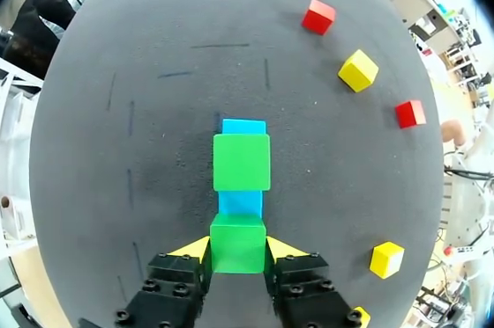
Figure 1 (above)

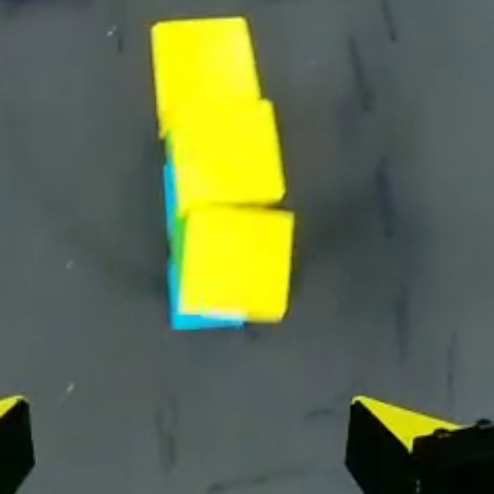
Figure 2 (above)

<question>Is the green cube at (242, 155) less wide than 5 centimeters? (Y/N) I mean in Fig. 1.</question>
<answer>Y</answer>
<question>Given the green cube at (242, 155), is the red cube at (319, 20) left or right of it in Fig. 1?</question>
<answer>right</answer>
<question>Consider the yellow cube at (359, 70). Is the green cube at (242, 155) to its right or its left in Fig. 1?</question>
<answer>left</answer>
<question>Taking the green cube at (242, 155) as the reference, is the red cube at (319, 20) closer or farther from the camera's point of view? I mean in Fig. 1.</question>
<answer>farther</answer>
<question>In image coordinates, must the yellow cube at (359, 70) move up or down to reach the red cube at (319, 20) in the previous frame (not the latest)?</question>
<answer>up</answer>
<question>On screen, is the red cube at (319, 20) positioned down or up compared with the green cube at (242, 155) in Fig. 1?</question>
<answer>up</answer>
